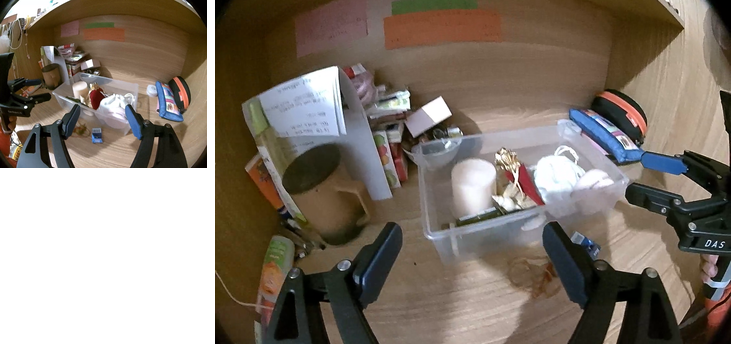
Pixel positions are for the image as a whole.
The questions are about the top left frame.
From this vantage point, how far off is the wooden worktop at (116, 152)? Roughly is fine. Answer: 6 in
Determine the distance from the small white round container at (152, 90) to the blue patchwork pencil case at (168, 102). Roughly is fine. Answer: 5 in
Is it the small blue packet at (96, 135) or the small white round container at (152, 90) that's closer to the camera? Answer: the small blue packet
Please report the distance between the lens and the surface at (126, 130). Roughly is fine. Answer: 7 in
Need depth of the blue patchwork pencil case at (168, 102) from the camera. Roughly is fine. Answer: 8 in
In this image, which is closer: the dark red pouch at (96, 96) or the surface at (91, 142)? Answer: the surface at (91, 142)
